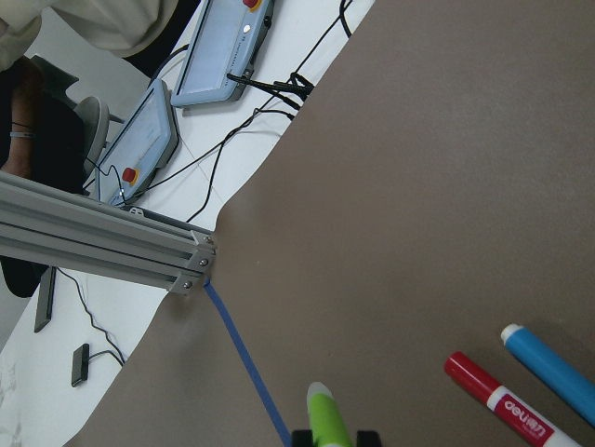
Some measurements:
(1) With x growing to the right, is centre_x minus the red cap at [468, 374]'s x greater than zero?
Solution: No
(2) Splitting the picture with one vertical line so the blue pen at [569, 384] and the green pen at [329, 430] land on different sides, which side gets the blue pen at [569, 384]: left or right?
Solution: Right
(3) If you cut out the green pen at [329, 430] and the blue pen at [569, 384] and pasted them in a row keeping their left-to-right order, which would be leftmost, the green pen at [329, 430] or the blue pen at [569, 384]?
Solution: The green pen
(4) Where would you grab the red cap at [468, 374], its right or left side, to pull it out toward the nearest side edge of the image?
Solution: Right
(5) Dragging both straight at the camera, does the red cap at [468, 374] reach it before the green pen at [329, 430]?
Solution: No
